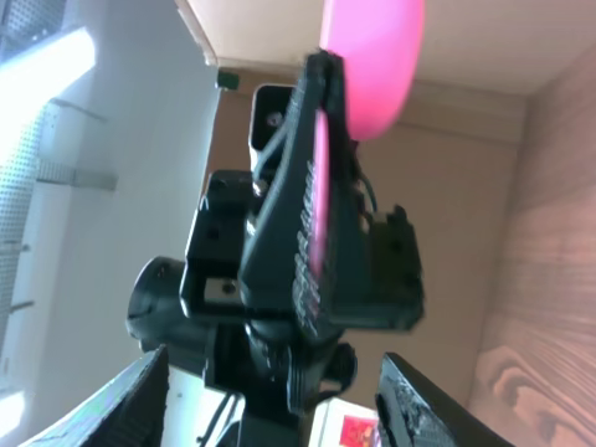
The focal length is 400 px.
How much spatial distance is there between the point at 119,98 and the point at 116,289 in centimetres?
112.5

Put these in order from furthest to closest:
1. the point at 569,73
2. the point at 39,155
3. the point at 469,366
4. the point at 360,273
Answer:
the point at 39,155, the point at 469,366, the point at 569,73, the point at 360,273

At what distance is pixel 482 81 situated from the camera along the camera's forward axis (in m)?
0.901

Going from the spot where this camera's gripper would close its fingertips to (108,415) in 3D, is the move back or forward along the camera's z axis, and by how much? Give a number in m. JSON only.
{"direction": "back", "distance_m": 0.033}

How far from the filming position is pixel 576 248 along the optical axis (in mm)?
638

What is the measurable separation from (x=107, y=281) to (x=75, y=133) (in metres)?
0.884

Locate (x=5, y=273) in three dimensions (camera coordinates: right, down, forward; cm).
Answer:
(-151.7, 26.1, 198.3)

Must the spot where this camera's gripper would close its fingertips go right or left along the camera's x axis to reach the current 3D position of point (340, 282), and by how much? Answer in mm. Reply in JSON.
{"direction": "right", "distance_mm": 21}

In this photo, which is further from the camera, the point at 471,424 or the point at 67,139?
the point at 67,139

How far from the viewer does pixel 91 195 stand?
2.317 m

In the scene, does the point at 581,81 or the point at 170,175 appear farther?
the point at 170,175

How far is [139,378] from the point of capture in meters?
0.074

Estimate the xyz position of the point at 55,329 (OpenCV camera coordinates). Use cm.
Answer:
(-147.5, 64.5, 234.6)

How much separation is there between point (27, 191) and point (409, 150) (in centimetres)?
197.7

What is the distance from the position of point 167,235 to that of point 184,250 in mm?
136

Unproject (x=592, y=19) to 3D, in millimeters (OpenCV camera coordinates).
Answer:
(460, -320, 652)

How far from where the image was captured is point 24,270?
2.092 m

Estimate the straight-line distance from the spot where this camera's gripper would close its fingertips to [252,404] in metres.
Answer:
0.173

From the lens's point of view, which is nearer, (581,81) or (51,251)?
(581,81)

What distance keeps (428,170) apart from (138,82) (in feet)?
6.362

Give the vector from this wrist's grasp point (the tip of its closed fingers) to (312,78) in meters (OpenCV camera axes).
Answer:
(0.010, -0.076, 0.019)

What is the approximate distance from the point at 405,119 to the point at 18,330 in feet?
7.643

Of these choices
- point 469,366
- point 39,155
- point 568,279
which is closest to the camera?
point 568,279

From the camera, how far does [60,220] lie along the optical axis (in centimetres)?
227.1

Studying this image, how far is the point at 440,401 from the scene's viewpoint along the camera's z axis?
0.070 metres

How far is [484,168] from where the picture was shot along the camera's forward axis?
37.02 inches

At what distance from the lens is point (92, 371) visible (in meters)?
2.325
